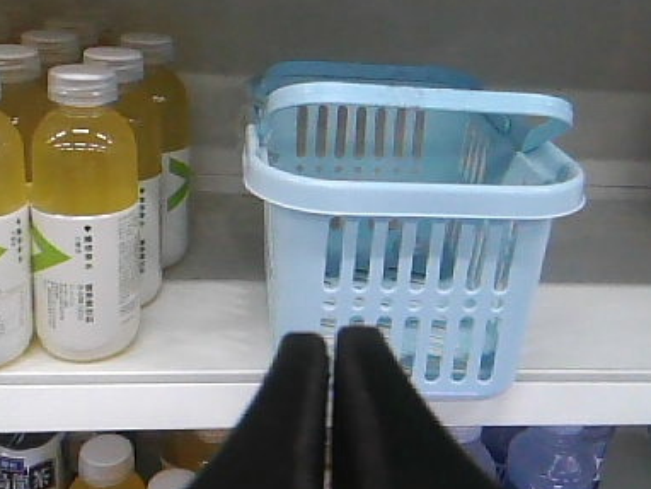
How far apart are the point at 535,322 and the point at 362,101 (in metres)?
0.27

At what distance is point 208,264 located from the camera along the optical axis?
698mm

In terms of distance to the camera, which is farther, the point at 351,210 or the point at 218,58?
the point at 218,58

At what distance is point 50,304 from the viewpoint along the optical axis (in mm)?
530

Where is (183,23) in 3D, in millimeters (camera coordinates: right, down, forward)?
(-137, -213, 796)

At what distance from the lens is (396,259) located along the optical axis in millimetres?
485

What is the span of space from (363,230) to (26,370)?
0.23 m

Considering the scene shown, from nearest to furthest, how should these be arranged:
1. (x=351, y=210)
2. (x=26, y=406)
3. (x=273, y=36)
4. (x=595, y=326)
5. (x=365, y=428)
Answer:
(x=365, y=428) → (x=351, y=210) → (x=26, y=406) → (x=595, y=326) → (x=273, y=36)

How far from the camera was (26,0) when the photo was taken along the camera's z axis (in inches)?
30.51

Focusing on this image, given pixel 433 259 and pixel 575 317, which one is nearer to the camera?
pixel 433 259

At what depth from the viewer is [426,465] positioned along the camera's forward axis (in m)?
0.08

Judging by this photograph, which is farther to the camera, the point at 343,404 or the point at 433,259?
the point at 433,259

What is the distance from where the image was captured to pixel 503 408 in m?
0.57

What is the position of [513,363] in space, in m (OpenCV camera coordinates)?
(0.117, 0.074, 0.532)

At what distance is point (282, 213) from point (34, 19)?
0.44 metres

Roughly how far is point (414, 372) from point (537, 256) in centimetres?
10.2

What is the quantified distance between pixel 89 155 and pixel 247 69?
1.131ft

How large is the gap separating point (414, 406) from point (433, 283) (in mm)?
398

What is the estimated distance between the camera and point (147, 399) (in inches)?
21.25

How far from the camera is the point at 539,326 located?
0.64 meters

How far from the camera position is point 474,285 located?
0.50 meters

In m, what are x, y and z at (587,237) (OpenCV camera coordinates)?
(0.250, -0.007, 0.810)

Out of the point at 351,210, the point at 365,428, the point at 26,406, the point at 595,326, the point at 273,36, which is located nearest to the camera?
the point at 365,428
